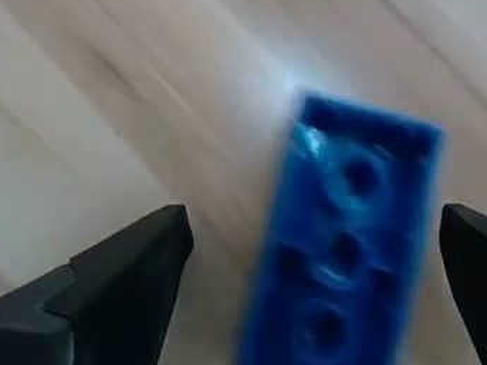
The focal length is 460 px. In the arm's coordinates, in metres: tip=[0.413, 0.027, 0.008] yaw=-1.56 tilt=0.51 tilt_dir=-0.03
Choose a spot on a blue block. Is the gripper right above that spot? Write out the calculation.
Blue block: at (349, 220)
Spot straight below the gripper: (307, 225)
Gap right in the image ≈ 0.010 m
Gap up in the image ≈ 0.001 m
Image right, in the arm's axes = (cos(yaw), sin(yaw)) = (cos(-1.56), sin(-1.56)) = (0.011, -1.000)
Image up, in the arm's axes = (-sin(yaw), cos(yaw)) = (1.000, 0.011)
Move = gap right × image right + gap up × image up = 0.010 × (0.011, -1.000) + 0.001 × (1.000, 0.011) = (0.001, -0.010) m
New position = tip + move = (0.413, 0.027) + (0.001, -0.010) = (0.414, 0.017) m
Distance to move = √(0.001² + (-0.010)²) = 0.010 m
Lined up (within 0.02 m)? 0.010 < 0.02, so yes
